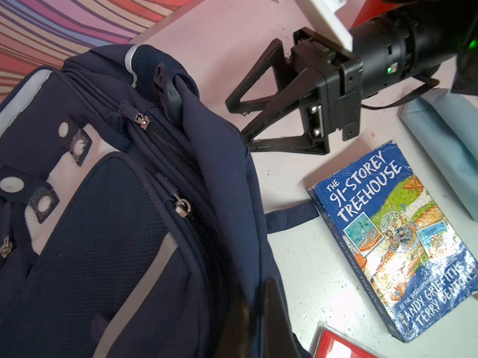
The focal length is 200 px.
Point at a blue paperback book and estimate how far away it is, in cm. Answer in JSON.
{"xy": [419, 271], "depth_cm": 24.7}
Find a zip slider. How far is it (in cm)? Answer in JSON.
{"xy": [7, 247], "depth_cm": 17.9}
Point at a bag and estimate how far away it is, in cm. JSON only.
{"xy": [147, 157], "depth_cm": 14.3}
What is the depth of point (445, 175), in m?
0.302
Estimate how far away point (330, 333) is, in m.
0.247
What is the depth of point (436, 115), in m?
0.318
